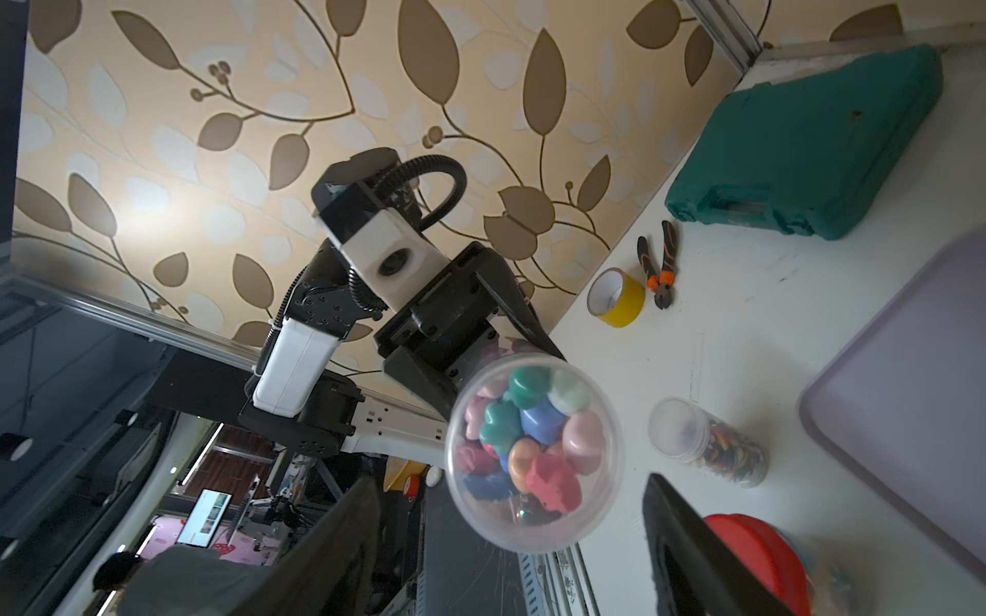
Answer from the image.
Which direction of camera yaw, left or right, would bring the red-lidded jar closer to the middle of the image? Right
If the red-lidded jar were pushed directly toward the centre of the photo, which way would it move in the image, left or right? Left
